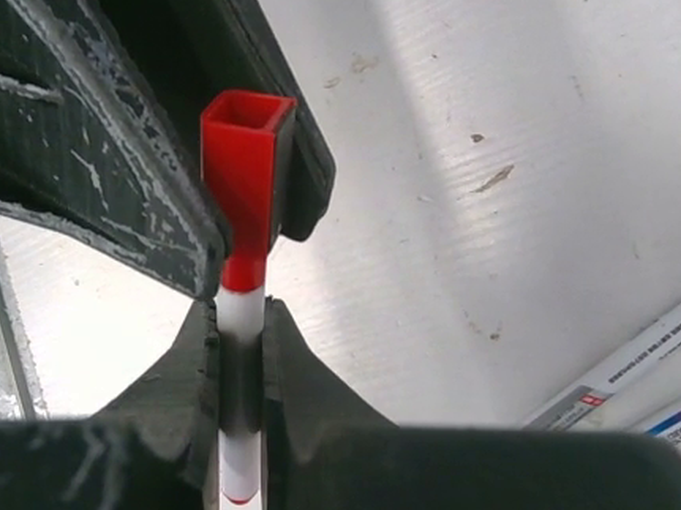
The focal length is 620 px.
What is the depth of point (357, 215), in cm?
24.2
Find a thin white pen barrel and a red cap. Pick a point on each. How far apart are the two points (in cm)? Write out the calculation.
Thin white pen barrel: at (239, 310), depth ≈ 10.8 cm
Red cap: at (245, 125), depth ≈ 9.7 cm
Gap across the image ≈ 3.0 cm
Depth gap = 10.8 − 9.7 = 1.1 cm
Distance = √(gap across the image² + depth gap²) = √(3.0² + 1.1²) = 3.2 cm
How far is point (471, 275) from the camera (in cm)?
22.6
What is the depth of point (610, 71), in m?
0.207
